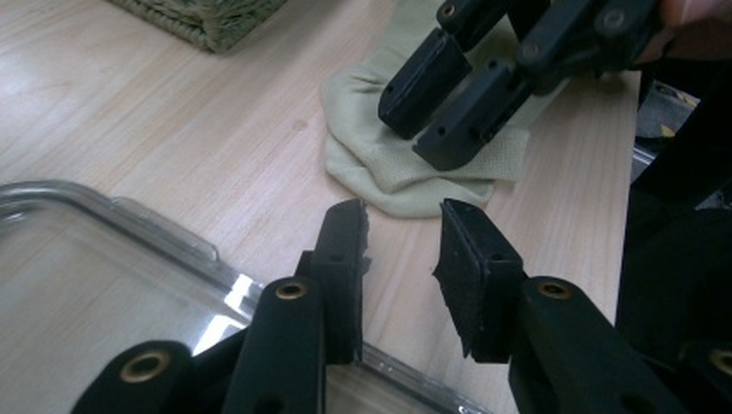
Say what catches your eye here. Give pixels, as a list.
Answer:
- clear tray (104, 285)

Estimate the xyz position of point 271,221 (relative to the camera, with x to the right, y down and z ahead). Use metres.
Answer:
(-0.035, 0.005, 0.139)

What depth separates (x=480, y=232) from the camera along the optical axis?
0.079 meters

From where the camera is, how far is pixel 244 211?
0.138 meters

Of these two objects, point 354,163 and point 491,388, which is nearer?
point 491,388

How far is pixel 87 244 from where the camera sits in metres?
0.120

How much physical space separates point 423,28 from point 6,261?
20.6cm

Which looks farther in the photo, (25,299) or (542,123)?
(542,123)

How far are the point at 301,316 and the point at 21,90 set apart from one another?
162 mm

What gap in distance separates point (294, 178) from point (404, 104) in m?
0.052

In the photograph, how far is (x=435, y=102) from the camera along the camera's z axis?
0.503ft

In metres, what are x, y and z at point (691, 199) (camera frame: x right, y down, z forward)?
(0.334, -0.008, 0.382)

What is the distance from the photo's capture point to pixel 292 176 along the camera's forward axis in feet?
0.491

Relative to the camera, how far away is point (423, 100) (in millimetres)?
150

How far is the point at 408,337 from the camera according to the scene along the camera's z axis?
12.8 cm

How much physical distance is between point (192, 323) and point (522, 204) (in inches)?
5.44

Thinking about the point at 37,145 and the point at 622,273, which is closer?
the point at 37,145

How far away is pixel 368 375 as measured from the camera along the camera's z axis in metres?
0.118
